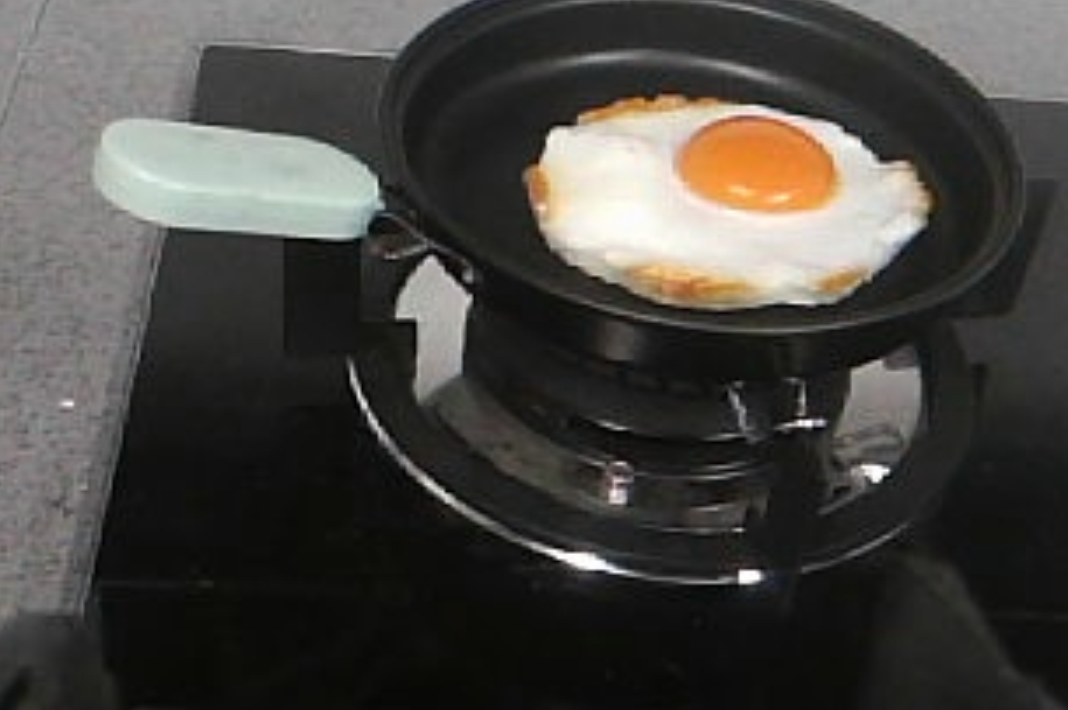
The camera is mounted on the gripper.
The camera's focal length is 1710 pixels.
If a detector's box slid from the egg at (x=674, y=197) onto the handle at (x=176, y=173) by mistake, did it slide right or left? left
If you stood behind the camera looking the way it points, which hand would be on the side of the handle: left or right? left
